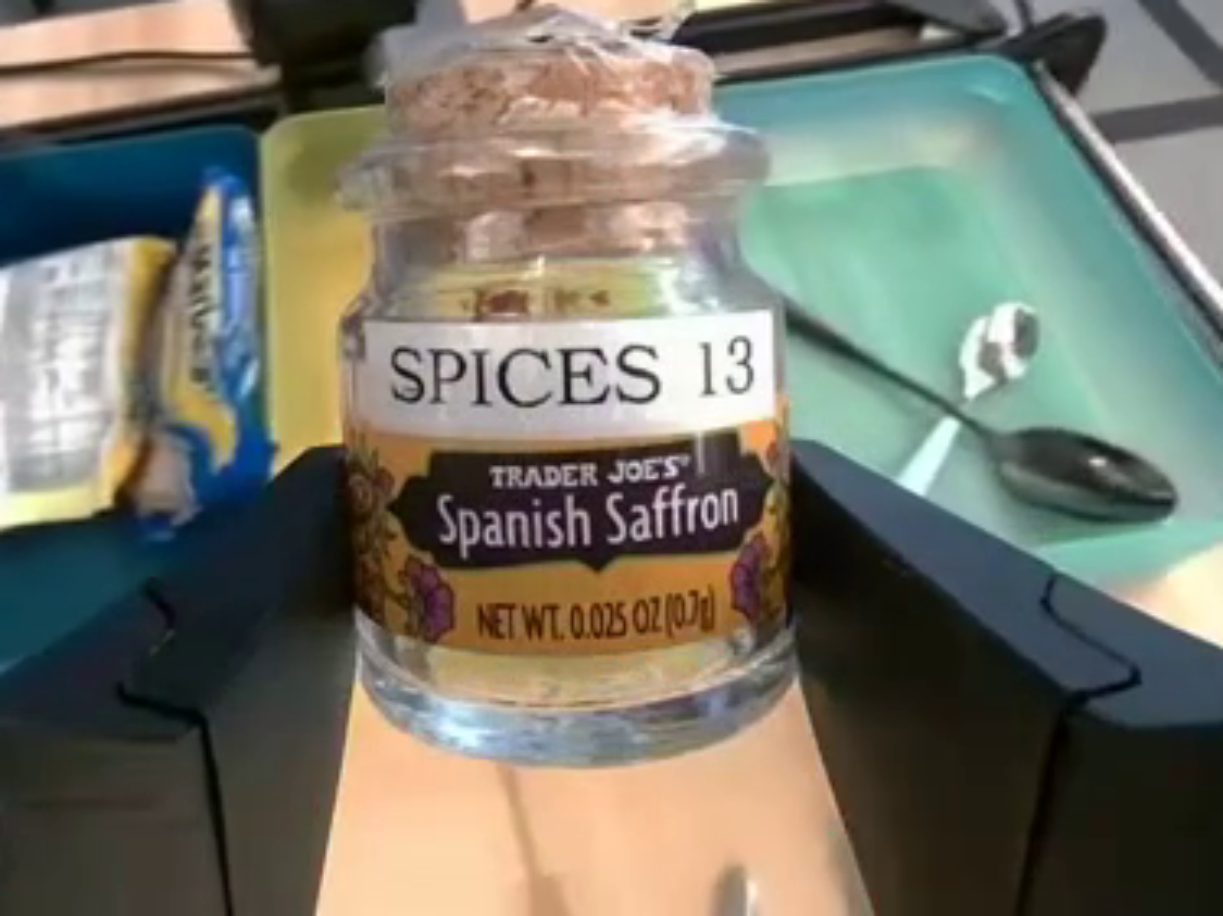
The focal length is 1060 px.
So how far away from us is the jar in this picture? Report lengths in millimeters. No need to be exact. Say it as you would aloud.
eighty-two millimetres
Tell me the width of the jar in the real world. Report lengths in millimeters. No need to be exact. Say it as you would aloud.
thirty-six millimetres
How far does the camera sit from the teal tray at x=934, y=213? Report lengths in millimeters. No need to be exact. Say it as you would aloud.
five hundred forty-six millimetres
The jar — real length? Report lengths in millimeters. No need to be exact. Say it as you would aloud.
sixty-three millimetres
